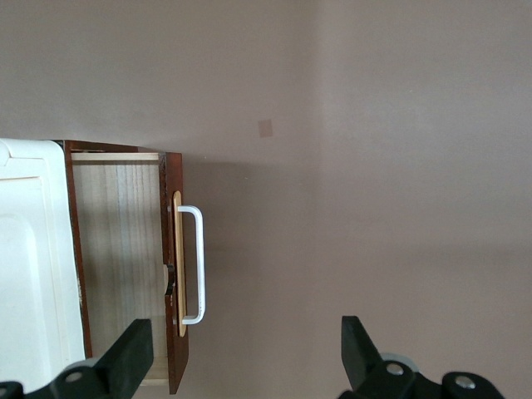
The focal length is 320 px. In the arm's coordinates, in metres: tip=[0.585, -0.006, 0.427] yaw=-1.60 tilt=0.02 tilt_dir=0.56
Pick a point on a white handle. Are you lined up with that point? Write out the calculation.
White handle: pixel (184, 208)
Going straight down, the gripper lands at: (263, 198)
Offset right in the picture ≈ -0.103 m
Offset up in the picture ≈ 0.008 m (measured parallel to the ground, though from here the point appears below the landing spot)
Picture right, in the arm's axes = (cos(yaw), sin(yaw)) = (cos(-1.60), sin(-1.60)) = (-0.029, -1.000)
Picture up, in the arm's axes = (-sin(yaw), cos(yaw)) = (1.000, -0.029)
Move = offset right × picture right + offset up × picture up = -0.103 × (-0.029, -1.000) + 0.008 × (1.000, -0.029) = (0.011, 0.103) m
New position = tip + move = (0.585, -0.006) + (0.011, 0.103) = (0.596, 0.097) m
Distance to move = √(0.011² + 0.103²) = 0.104 m
Lined up (within 0.02 m)? 0.104 ≥ 0.02, so no
